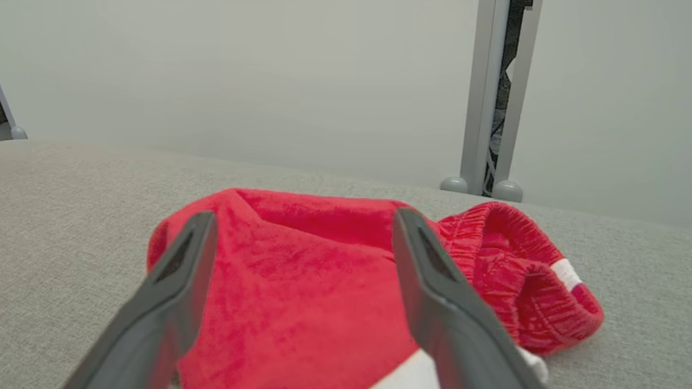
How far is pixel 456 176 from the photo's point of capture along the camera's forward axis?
63.4 centimetres

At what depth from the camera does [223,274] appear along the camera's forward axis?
0.158 m

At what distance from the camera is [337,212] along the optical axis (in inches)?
8.37

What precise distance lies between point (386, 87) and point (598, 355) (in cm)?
44.0

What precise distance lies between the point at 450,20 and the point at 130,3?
49.4 cm

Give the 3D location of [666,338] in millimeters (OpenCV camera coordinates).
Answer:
(152, 68, 229)

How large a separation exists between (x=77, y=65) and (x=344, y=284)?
0.807 metres

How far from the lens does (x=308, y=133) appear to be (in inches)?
26.19

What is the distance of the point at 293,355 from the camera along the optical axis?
132 mm

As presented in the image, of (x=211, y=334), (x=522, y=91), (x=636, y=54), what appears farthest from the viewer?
(x=522, y=91)

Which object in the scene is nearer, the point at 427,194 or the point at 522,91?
the point at 427,194

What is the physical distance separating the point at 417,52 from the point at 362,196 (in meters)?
0.286

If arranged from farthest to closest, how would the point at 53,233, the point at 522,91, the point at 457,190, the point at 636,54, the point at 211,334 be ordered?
the point at 457,190
the point at 522,91
the point at 636,54
the point at 53,233
the point at 211,334

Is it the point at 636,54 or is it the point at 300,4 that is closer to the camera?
the point at 636,54

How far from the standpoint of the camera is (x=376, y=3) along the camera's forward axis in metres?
0.540

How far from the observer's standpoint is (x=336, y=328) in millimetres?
139

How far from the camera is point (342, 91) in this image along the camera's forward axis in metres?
0.614

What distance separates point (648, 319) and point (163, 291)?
9.80 inches

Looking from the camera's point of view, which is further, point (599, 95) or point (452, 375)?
point (599, 95)

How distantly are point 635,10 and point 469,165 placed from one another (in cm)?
25.6

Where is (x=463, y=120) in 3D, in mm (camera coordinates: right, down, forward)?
(153, -99, 589)

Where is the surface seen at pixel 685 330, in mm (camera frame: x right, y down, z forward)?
(165, 66, 235)

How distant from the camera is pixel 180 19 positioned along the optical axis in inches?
24.75
